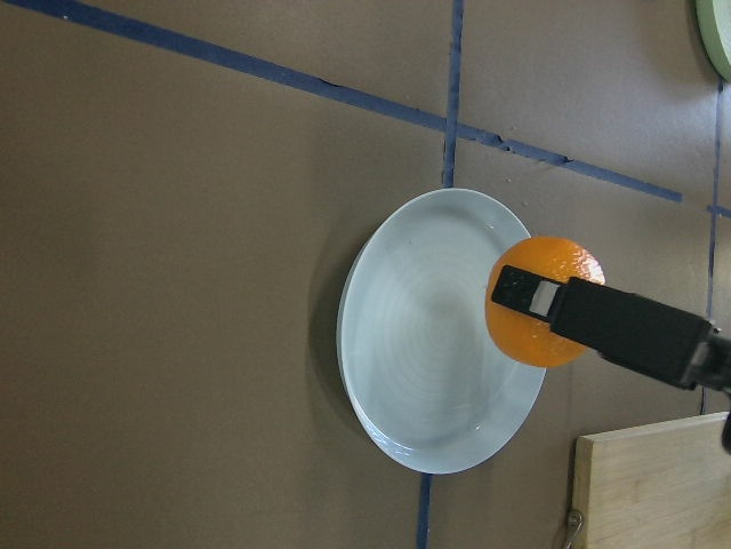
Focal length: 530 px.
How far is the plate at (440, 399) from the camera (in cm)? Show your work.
Real span ≈ 18.6 cm
Opposite edges: (421, 196), (453, 471)
Apparent span = √((453 − 421)² + (471 − 196)²) = 277 px
Distance = focal length × real span / apparent span = 530 × 18.6 / 277 = 35.6 cm
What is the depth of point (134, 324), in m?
0.261
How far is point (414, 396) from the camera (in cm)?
35.6
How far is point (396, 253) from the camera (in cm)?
34.4
